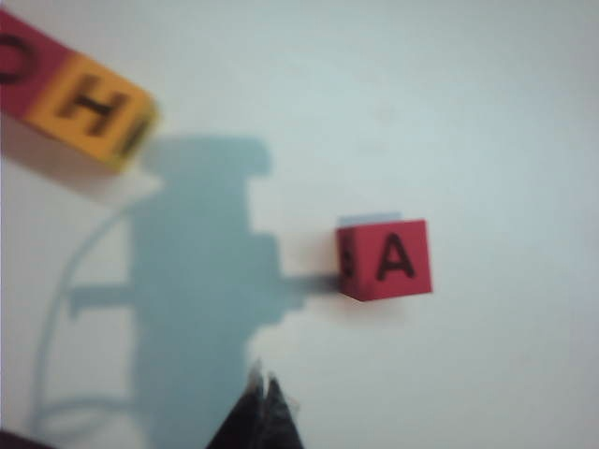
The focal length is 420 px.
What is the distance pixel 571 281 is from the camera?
36.3cm

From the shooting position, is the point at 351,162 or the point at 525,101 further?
the point at 525,101

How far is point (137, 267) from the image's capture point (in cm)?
29.9

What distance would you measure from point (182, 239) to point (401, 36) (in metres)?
0.240

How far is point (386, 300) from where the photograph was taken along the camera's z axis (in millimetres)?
331

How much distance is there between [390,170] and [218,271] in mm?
155

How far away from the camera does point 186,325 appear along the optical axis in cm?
30.3

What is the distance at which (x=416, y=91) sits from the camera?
0.348 meters

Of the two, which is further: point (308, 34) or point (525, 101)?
point (525, 101)

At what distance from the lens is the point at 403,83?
0.347 meters

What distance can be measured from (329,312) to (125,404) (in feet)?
0.508

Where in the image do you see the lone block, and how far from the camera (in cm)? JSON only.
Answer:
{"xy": [387, 260], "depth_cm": 28.1}

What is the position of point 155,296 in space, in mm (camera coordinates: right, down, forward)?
(-105, 52, 300)

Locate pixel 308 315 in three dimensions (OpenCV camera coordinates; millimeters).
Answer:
(3, 70, 319)

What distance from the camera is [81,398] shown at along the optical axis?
0.287m

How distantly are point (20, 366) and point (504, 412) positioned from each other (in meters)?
0.359

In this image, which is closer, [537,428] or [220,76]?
[220,76]

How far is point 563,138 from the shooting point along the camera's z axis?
370 mm
